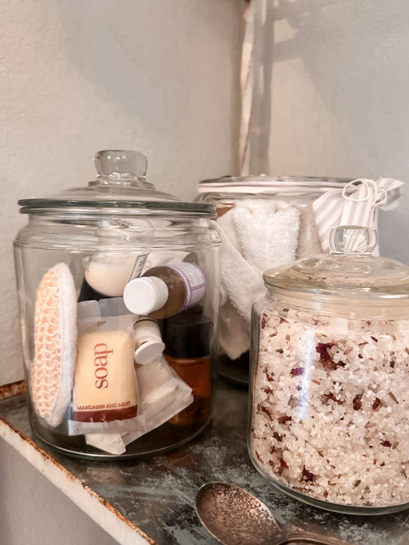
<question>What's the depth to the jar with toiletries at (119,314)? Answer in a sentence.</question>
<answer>I'd estimate 474 millimeters.</answer>
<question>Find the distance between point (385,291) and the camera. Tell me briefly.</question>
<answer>414 millimeters.</answer>
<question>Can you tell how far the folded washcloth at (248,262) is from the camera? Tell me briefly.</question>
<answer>Around 570 millimeters.</answer>
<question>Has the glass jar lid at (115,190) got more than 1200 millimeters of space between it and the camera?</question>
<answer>no</answer>
